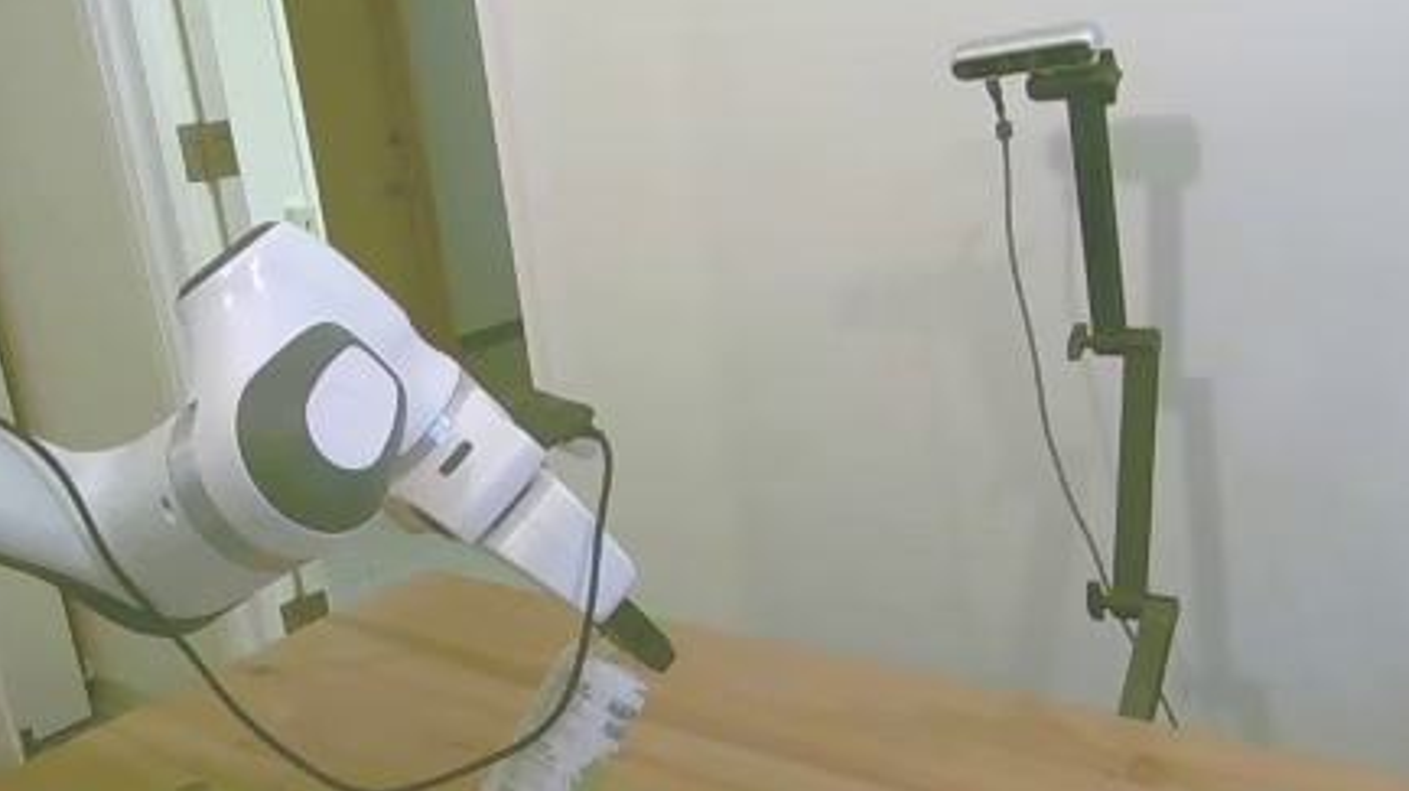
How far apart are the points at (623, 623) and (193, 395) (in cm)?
28.5
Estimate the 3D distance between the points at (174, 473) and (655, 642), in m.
0.312
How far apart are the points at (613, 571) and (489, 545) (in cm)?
6.5
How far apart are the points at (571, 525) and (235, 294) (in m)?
0.199
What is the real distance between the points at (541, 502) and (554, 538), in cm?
1.9
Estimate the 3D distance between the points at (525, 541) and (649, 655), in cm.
16.3
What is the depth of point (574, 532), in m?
0.649
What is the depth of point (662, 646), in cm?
77.3
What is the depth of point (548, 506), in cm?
64.6
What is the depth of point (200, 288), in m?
0.618
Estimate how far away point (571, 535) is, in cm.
64.8
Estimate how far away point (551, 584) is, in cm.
64.7
